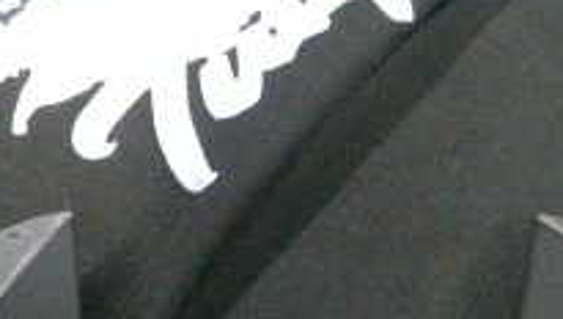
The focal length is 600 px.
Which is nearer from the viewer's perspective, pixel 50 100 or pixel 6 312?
pixel 6 312

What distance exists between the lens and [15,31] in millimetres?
136

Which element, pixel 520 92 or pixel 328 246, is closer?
pixel 328 246

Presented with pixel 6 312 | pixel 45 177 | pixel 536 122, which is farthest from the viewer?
pixel 536 122

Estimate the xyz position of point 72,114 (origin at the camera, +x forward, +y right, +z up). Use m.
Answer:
(0.121, -0.043, 0.009)

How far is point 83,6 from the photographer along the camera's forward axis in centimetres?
14.2

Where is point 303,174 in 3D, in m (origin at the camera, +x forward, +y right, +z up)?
(0.130, 0.005, -0.004)

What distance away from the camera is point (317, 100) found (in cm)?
12.9

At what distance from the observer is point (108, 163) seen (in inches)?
4.51

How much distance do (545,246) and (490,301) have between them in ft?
0.062

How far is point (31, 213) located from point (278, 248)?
0.047m

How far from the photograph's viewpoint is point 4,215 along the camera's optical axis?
0.347 feet

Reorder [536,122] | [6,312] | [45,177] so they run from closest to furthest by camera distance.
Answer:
[6,312]
[45,177]
[536,122]

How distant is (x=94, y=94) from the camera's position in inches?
4.90

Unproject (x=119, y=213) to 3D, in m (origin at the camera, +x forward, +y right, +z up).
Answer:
(0.108, -0.030, -0.010)

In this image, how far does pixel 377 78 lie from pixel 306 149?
3.1 centimetres

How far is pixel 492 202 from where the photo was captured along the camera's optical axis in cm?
12.7

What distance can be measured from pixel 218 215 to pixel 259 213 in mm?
15

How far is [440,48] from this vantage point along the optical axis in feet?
0.533

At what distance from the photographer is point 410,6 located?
150 mm
